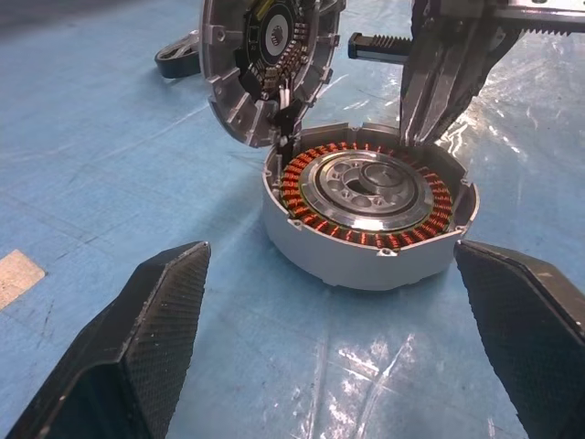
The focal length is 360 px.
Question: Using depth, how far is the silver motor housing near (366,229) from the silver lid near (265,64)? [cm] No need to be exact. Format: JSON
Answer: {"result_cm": 8}

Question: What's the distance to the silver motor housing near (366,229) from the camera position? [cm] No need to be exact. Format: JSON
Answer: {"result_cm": 14}

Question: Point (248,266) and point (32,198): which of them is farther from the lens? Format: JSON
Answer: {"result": "point (32,198)"}

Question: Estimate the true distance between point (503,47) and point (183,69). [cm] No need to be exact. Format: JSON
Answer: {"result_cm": 23}

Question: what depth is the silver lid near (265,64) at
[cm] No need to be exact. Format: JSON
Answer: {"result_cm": 15}

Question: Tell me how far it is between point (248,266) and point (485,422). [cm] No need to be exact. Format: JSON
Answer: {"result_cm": 11}

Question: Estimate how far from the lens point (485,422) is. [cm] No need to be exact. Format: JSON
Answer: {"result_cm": 12}

